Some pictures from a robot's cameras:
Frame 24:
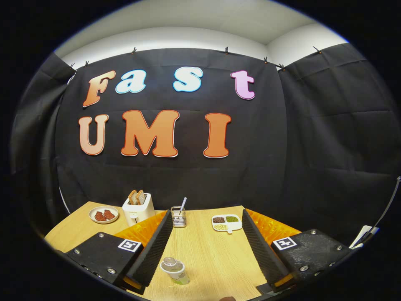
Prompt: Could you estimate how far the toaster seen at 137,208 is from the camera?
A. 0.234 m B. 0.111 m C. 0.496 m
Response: C.

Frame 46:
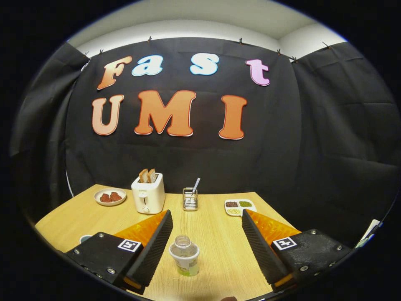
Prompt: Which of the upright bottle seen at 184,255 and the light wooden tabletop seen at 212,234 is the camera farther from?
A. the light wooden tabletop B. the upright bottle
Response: A.

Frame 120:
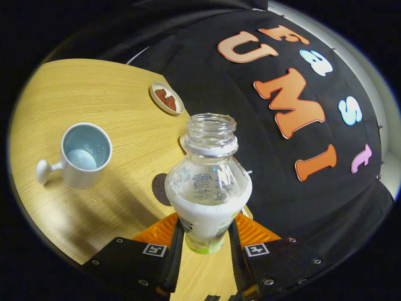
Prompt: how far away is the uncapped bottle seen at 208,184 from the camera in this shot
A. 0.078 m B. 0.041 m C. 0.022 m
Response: A.

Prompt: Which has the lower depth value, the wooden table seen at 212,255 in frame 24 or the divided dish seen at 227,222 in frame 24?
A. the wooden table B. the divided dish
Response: A.

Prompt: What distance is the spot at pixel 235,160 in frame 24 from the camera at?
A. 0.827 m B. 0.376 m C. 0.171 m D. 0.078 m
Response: A.

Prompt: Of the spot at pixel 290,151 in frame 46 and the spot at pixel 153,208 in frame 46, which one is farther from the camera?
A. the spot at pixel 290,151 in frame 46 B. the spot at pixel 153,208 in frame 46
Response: A.

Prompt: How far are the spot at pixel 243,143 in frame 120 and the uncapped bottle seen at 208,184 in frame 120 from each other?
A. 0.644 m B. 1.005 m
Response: A.

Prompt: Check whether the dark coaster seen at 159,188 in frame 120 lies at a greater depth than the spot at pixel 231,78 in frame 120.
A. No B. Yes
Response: A.

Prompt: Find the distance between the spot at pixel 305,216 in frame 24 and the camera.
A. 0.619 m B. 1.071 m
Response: A.

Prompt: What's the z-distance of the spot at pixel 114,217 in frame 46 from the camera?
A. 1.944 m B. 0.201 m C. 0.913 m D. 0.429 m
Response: D.

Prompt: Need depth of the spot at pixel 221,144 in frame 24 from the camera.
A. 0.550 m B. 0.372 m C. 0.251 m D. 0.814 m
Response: D.

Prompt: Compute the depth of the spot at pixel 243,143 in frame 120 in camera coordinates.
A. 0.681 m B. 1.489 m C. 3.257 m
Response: A.

